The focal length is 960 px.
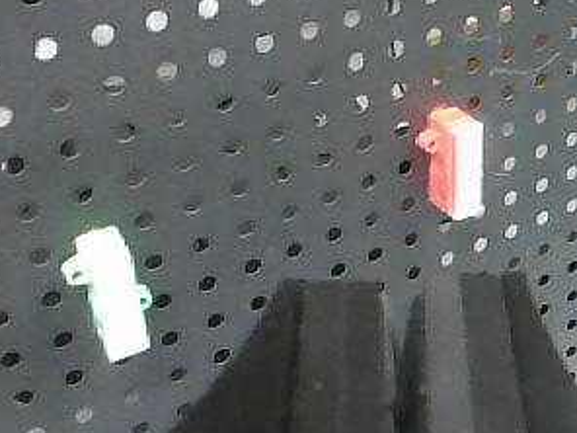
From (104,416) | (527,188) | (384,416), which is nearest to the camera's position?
(384,416)

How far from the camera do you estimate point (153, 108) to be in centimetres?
28.8

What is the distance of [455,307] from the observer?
101mm

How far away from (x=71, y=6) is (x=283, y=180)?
0.298ft

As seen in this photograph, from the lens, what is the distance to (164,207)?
305mm

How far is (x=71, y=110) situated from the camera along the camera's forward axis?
0.28 meters

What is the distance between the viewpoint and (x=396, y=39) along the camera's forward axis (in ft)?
1.03

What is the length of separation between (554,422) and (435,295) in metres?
0.02

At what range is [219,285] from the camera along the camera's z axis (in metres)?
0.33

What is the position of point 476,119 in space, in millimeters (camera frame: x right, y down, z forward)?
(69, -35, 345)

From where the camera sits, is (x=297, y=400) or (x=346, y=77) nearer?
(x=297, y=400)

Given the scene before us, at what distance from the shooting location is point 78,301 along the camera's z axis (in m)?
0.31

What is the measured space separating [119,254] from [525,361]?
20.8cm

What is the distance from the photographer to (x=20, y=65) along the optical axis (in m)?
0.27

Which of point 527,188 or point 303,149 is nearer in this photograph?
point 303,149

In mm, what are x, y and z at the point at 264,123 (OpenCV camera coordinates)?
(-8, -29, 306)

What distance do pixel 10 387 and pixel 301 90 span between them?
125mm

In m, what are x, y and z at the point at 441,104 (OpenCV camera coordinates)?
(0.054, -0.039, 0.333)

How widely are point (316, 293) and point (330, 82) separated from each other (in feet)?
0.70

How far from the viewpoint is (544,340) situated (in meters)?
0.10

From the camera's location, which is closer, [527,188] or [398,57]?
[398,57]

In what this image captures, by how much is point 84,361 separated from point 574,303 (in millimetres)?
209

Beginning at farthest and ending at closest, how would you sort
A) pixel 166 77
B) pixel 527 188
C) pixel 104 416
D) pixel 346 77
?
pixel 527 188
pixel 104 416
pixel 346 77
pixel 166 77
